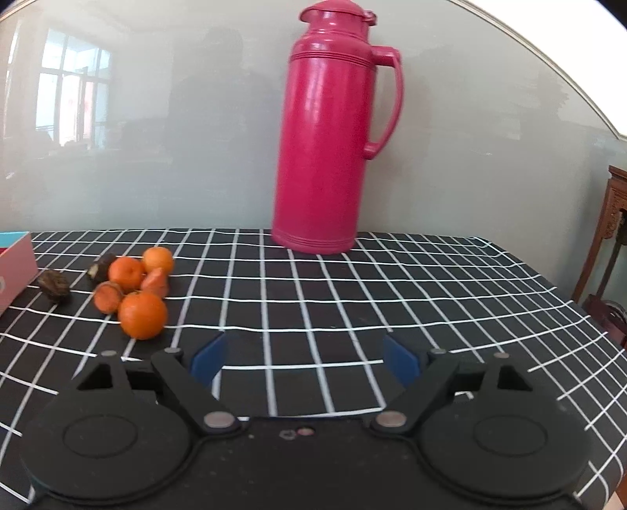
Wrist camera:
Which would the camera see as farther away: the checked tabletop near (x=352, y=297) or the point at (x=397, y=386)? the checked tabletop near (x=352, y=297)
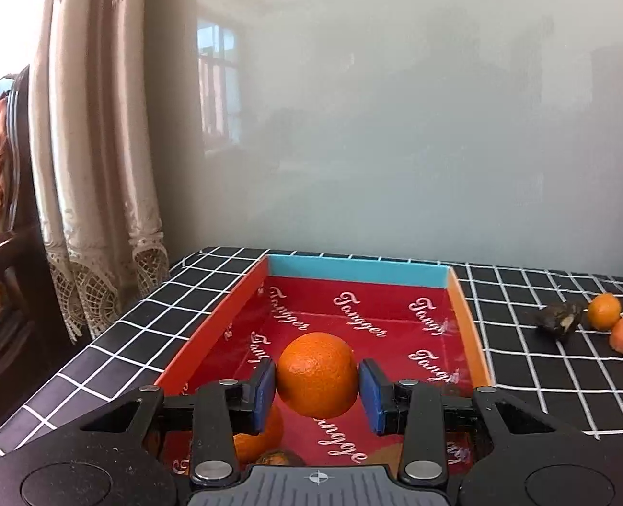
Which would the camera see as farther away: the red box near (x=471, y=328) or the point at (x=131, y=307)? the point at (x=131, y=307)
